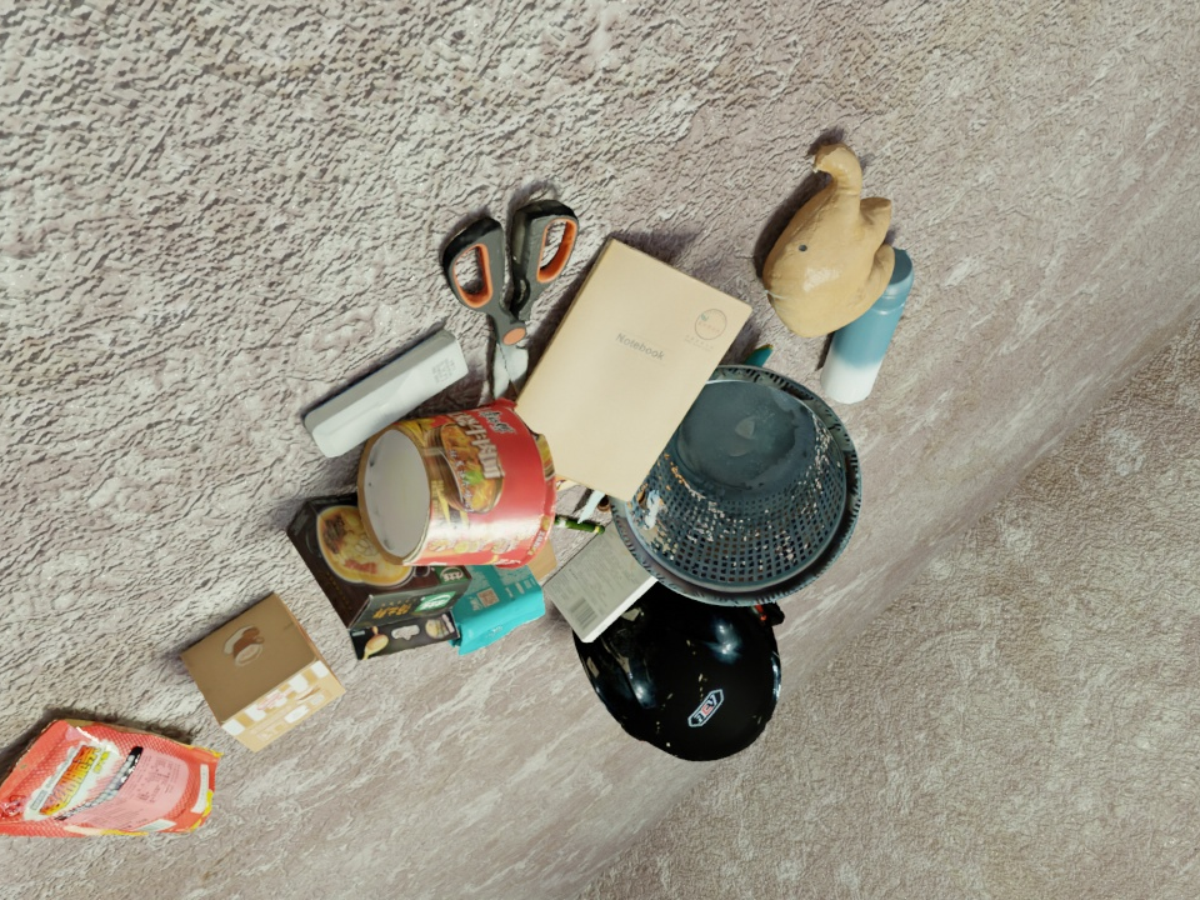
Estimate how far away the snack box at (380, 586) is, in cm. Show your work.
Edges: (342, 494), (429, 645)
True size ≈ 14.1 cm
Size in pixels = sqrt((429 - 342)^2 + (645 - 494)^2) = 174 px
Focal length ≈ 1150 px
Depth = focal length * true size / size in pixels = 1150 * 14.1 / 174 = 93.2 cm
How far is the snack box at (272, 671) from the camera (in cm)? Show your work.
Edges: (227, 622), (296, 726)
True size ≈ 10.7 cm
Size in pixels = sqrt((296 - 227)^2 + (726 - 622)^2) = 125 px
Depth = focal length * true size / size in pixels = 1150 * 10.7 / 125 = 98.4 cm
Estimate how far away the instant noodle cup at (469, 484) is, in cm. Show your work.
Edges: (357, 484), (556, 484)
True size ≈ 15.6 cm
Size in pixels = 556 - 357 = 199 px
Depth = focal length * true size / size in pixels = 1150 * 15.6 / 199 = 90.2 cm
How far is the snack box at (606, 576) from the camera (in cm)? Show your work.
Edges: (562, 617), (631, 553)
True size ≈ 10.8 cm
Size in pixels = sqrt((631 - 562)^2 + (617 - 553)^2) = 94 px
Depth = focal length * true size / size in pixels = 1150 * 10.8 / 94 = 132.1 cm
